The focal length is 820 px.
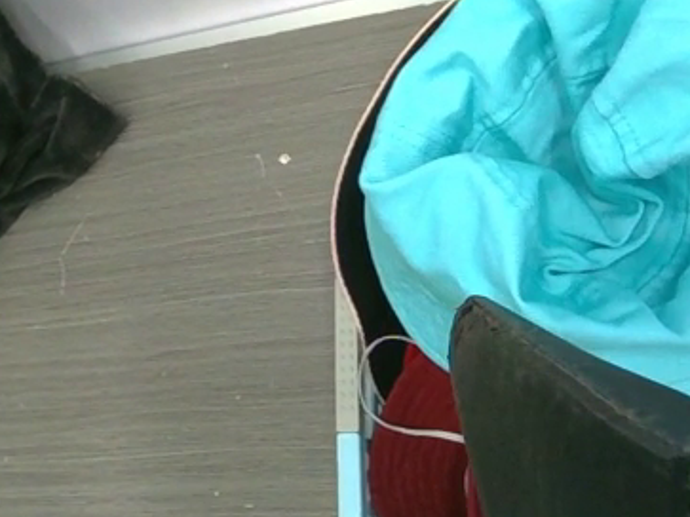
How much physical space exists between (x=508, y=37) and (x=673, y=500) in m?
0.25

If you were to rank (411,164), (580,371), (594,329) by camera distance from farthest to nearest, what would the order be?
(411,164)
(594,329)
(580,371)

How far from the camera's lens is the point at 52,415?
1.736 feet

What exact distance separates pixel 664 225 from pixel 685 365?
64 millimetres

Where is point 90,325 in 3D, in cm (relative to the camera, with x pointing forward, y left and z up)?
(54.6, 17.4, -4.6)

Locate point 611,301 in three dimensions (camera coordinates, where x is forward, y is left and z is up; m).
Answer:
(0.303, -0.090, -0.014)

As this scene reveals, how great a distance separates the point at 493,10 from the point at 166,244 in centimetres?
31.2

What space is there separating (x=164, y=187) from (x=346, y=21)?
176mm

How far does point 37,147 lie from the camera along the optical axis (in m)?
0.57

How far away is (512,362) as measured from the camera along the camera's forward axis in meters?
0.12

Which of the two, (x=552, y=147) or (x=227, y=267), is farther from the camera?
(x=227, y=267)

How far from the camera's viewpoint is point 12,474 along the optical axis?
20.47 inches

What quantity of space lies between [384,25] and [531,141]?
0.28 metres

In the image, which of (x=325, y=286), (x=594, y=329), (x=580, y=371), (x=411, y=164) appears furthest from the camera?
(x=325, y=286)

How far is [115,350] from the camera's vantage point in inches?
21.09

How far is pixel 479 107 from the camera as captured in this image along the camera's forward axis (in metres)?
0.32

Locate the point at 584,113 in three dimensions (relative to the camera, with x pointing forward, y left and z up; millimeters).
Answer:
(303, -83, 52)

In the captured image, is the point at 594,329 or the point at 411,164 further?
the point at 411,164

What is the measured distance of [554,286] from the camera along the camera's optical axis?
1.058ft

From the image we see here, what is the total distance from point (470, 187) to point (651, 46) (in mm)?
74

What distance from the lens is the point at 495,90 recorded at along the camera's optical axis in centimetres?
31.9

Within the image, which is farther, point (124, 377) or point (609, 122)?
point (124, 377)

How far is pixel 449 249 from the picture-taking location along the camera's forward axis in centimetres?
30.9
